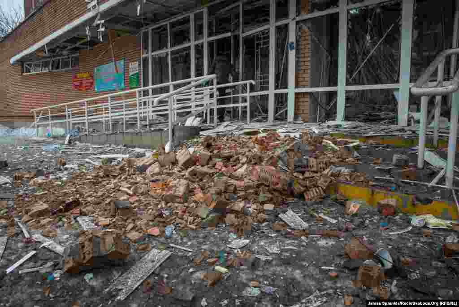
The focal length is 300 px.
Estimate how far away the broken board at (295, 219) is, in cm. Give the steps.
Endpoints: (283, 212), (304, 229)
Physical size ≈ 24.6 cm
Apparent size = sqrt((304 - 283)^2 + (229 - 212)^2) = 27 px
Distance from the camera = focal length * physical size / apparent size = 300 * 24.6 / 27 = 273.3 cm
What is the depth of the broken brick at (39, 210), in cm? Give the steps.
Endpoints: (28, 212), (49, 208)
Physical size ≈ 23.3 cm
Apparent size = sqrt((49 - 28)^2 + (212 - 208)^2) = 21 px
Distance from the camera = focal length * physical size / apparent size = 300 * 23.3 / 21 = 332.9 cm
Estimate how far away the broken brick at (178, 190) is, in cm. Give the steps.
Endpoints: (165, 191), (189, 191)
Physical size ≈ 26.6 cm
Apparent size = 189 - 165 = 24 px
Distance from the camera = focal length * physical size / apparent size = 300 * 26.6 / 24 = 332.5 cm
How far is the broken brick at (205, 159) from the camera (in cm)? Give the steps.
Endpoints: (203, 151), (203, 165)
Physical size ≈ 21.0 cm
Apparent size = 165 - 151 = 14 px
Distance from the camera = focal length * physical size / apparent size = 300 * 21.0 / 14 = 450.0 cm
